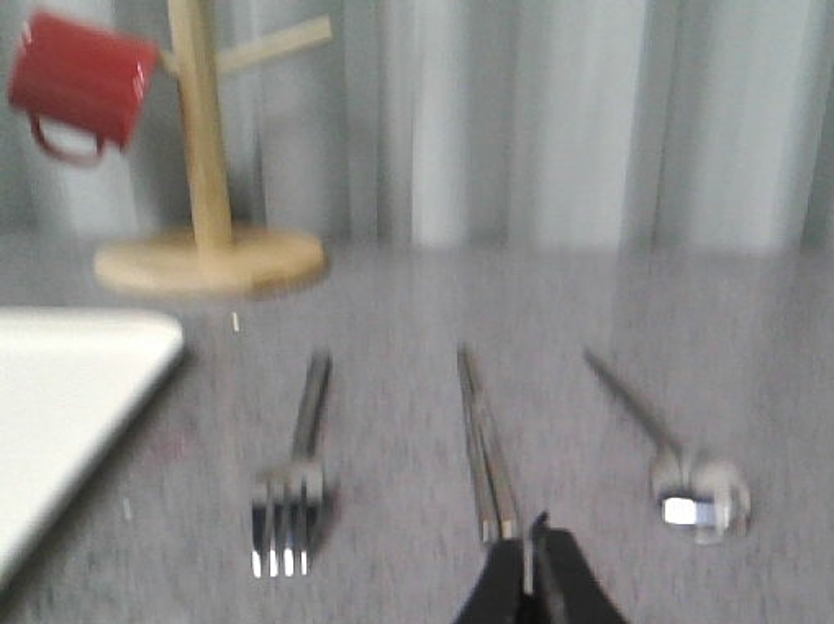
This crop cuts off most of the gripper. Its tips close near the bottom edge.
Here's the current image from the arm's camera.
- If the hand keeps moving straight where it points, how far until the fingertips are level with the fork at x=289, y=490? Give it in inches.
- Around 6.1 inches
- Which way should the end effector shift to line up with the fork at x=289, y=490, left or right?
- Left
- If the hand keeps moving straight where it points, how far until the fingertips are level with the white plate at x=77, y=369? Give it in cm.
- Around 27.2 centimeters
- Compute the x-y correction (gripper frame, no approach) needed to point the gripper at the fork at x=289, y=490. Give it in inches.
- 3.4 inches to the left, 2.7 inches down
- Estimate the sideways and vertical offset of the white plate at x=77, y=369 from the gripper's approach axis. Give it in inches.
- 8.7 inches to the left, 2.6 inches down
